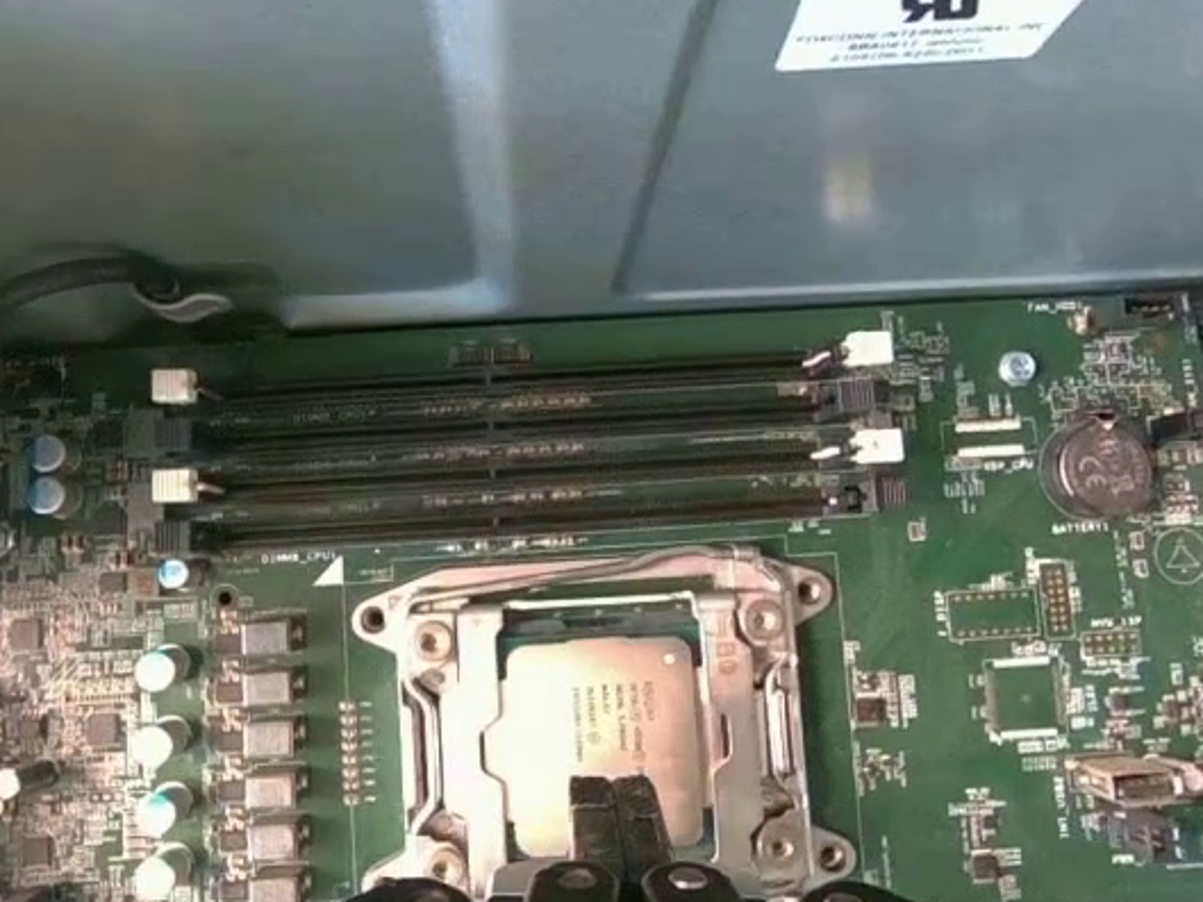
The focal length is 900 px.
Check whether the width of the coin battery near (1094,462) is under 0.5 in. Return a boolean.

false

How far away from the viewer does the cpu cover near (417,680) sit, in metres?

About 0.188 m from the camera.

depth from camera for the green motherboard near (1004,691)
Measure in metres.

Maybe 0.194 m.

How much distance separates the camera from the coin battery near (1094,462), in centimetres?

Depth: 19.4 cm.

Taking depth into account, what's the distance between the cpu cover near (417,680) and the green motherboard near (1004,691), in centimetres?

approx 12.7 cm

